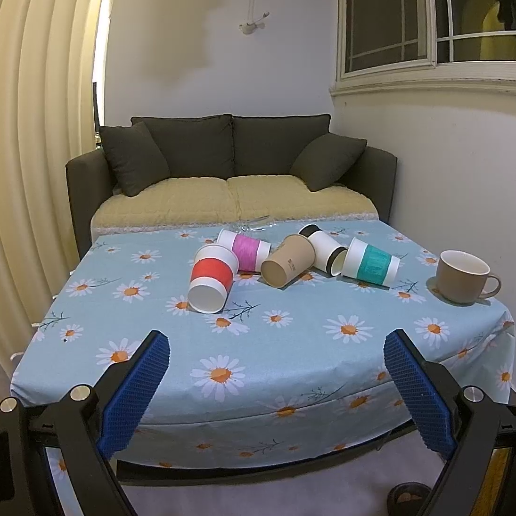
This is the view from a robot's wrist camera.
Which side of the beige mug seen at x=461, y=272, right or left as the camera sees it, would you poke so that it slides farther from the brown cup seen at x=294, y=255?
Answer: Left.
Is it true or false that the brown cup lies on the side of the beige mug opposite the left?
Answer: False.
